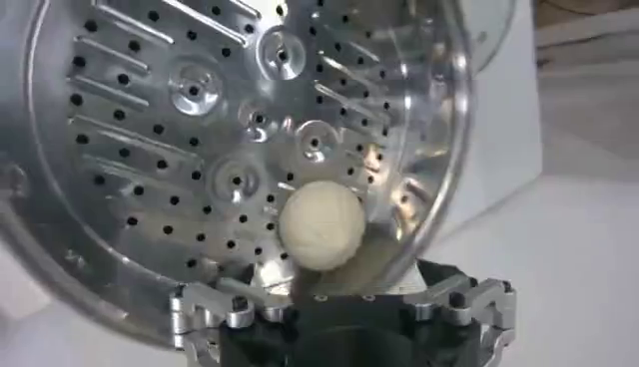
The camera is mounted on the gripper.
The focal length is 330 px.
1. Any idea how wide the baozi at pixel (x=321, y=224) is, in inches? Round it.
Somewhere near 3 in.
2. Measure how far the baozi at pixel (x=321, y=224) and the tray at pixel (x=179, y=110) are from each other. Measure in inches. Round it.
Roughly 5 in in a straight line.
